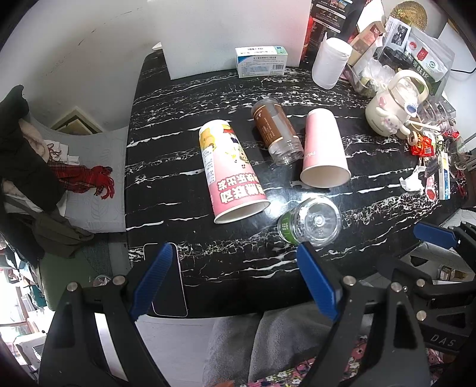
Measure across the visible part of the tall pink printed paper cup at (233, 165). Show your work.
Actual span ≈ 17.5 cm
Edge pixels: (225, 120), (243, 218)
Span in pixels = √((243 − 225)² + (218 − 120)²) = 100 px
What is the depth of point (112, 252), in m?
0.970
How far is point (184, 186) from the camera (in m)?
0.343
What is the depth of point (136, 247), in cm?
31.8
